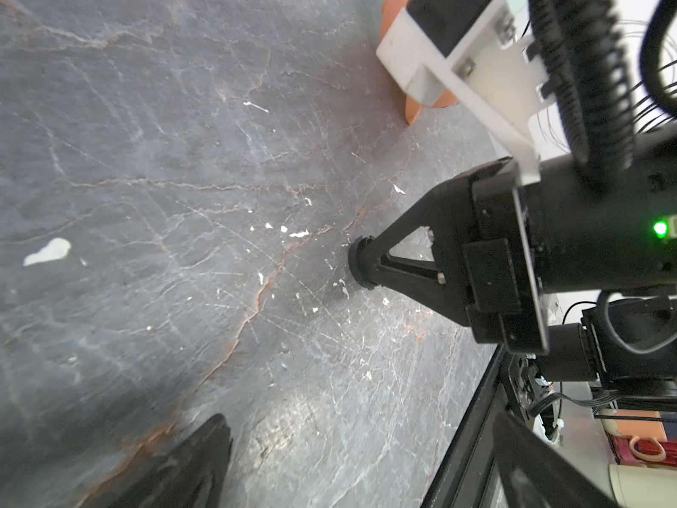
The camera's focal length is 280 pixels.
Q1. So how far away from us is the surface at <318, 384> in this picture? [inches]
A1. about 5.8 in

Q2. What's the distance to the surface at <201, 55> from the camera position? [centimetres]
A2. about 15.5 cm

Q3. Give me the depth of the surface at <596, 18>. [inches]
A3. about 2.2 in

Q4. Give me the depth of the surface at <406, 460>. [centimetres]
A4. about 17.4 cm

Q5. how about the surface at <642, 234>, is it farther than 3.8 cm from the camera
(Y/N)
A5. Y

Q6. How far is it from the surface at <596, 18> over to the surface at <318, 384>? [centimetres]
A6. about 15.7 cm

